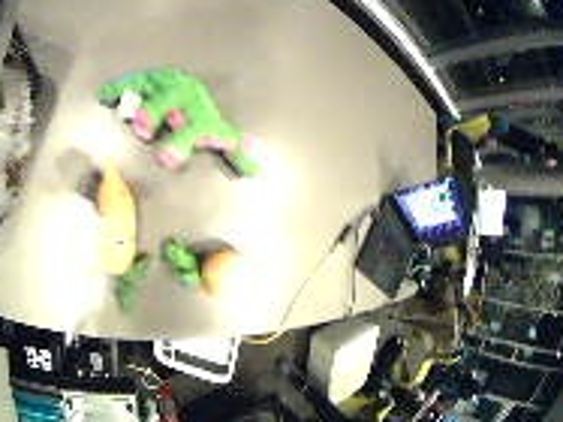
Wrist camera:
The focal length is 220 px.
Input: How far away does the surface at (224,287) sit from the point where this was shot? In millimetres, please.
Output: Looks like 335 millimetres.
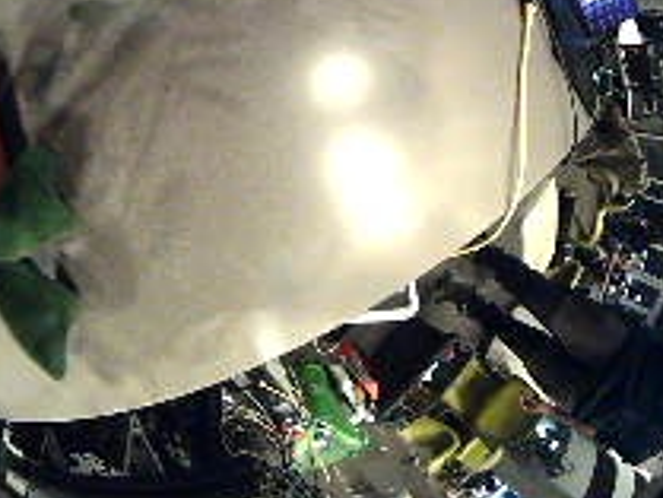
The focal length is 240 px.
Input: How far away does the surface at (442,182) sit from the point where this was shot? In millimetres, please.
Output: Looks like 159 millimetres.
